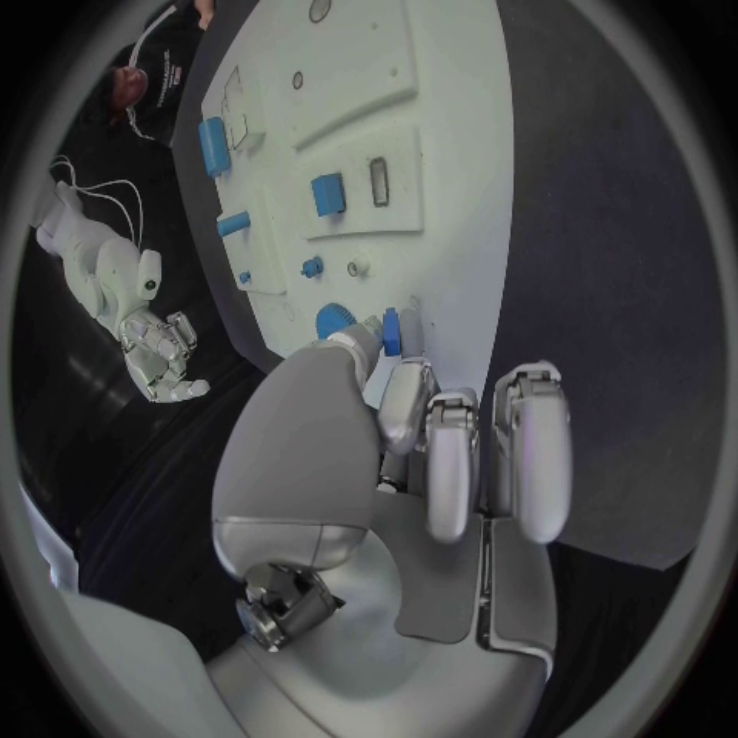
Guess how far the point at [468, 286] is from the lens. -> 12.5 centimetres.
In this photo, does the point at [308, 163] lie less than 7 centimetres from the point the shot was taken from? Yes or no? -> No.
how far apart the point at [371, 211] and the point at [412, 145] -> 4.6 centimetres.
